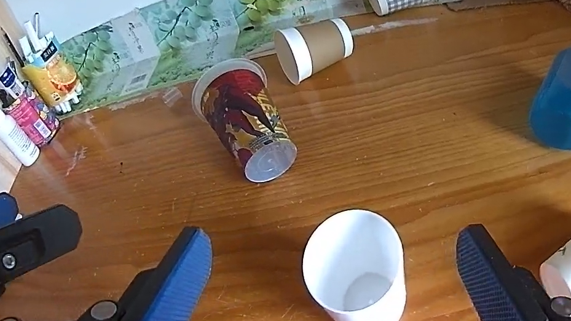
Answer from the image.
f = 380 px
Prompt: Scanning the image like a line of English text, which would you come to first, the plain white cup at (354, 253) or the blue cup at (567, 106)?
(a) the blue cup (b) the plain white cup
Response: b

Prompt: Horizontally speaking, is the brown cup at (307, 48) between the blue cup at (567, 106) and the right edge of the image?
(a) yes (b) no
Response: b

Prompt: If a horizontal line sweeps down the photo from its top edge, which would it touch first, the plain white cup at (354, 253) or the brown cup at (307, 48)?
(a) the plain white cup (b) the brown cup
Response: b

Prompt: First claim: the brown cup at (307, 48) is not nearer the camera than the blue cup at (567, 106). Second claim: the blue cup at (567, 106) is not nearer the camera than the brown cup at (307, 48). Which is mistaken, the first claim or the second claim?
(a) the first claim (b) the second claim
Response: b

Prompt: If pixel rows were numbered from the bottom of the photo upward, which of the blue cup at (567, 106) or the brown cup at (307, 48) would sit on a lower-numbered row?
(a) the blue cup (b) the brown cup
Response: a

